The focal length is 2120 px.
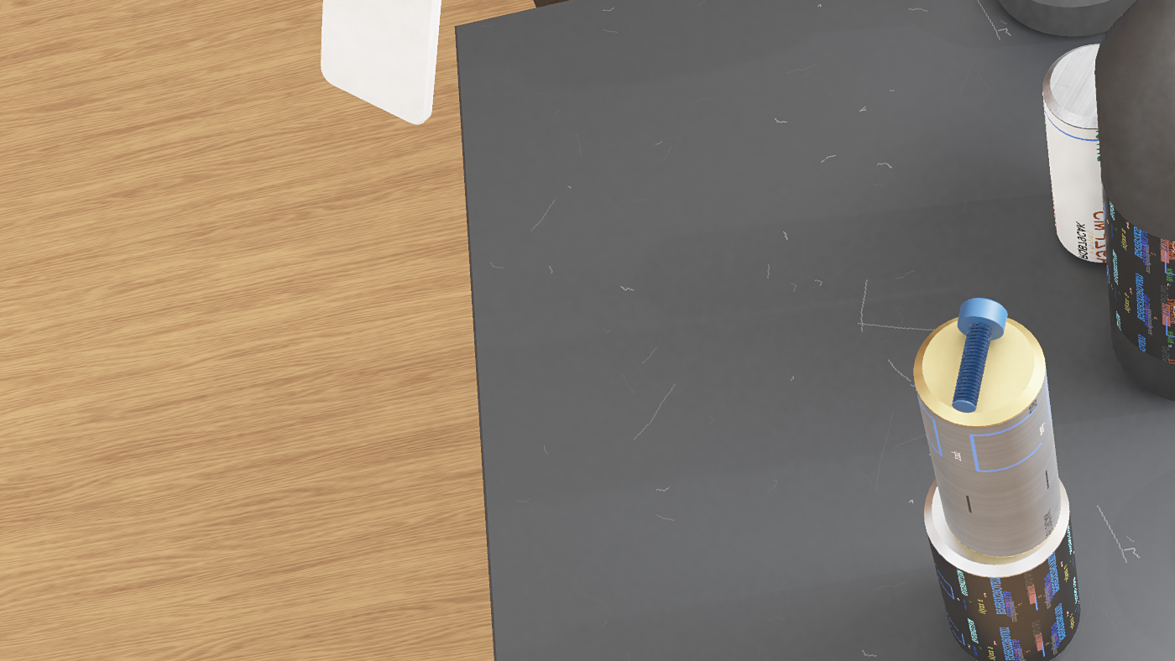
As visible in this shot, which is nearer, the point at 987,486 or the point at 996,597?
the point at 987,486

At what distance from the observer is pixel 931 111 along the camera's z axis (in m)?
1.25

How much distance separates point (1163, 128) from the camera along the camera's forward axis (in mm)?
918

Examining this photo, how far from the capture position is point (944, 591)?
1.02 meters

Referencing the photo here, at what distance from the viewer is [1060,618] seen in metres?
1.02

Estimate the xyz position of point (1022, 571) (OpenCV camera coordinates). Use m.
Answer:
(0.197, 0.109, 0.958)

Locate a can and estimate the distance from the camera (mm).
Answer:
(991, 441), 862 mm

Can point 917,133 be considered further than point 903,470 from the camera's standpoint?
Yes

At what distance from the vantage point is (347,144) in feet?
7.59

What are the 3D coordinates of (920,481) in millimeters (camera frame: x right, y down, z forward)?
(176, 80, 1124)

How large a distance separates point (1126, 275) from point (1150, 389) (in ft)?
0.34

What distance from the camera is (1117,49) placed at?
36.57 inches

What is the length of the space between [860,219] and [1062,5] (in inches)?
6.70

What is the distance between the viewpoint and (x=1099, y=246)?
114.7 centimetres

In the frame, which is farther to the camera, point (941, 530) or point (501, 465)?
point (501, 465)

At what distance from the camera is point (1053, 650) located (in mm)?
1044

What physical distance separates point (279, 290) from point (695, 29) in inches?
39.51

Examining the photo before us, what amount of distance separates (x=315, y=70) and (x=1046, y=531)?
5.142ft
